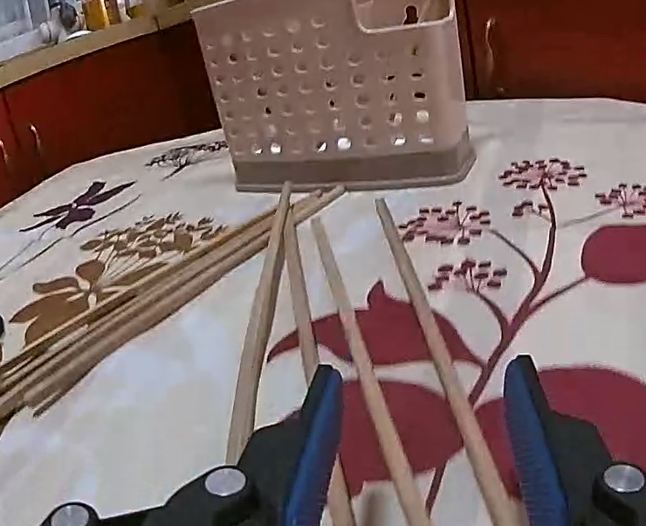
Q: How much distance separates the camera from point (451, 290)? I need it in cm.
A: approx. 23 cm
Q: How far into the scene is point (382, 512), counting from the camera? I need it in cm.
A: approx. 14 cm
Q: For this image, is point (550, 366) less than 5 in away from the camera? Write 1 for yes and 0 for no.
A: 0
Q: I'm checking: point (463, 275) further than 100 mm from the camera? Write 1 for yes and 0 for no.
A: 1
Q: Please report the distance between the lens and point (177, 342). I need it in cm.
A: approx. 25 cm
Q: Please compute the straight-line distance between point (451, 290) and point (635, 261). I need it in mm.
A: approx. 86 mm
